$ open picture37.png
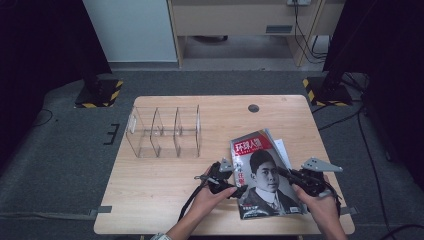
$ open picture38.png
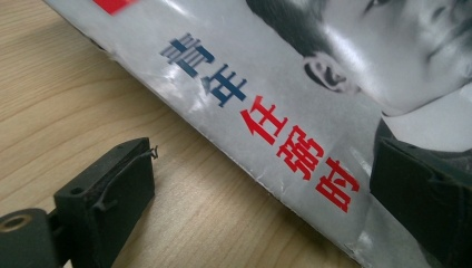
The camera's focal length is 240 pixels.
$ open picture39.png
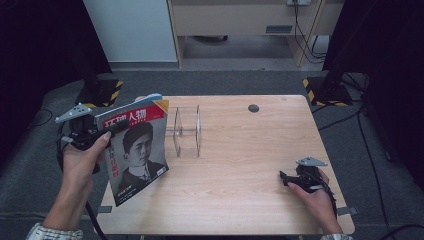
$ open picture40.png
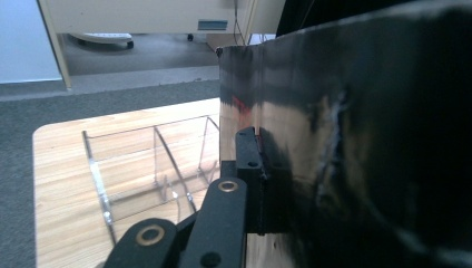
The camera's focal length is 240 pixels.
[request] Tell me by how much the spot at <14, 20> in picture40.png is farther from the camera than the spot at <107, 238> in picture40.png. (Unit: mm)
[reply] around 791 mm
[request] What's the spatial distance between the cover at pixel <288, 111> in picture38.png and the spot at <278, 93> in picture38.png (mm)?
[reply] around 10 mm
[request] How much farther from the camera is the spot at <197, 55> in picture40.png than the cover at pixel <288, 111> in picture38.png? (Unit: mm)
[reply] 1962 mm
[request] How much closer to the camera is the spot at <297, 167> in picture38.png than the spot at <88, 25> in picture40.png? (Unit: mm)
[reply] 1194 mm
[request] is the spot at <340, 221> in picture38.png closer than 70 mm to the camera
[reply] no
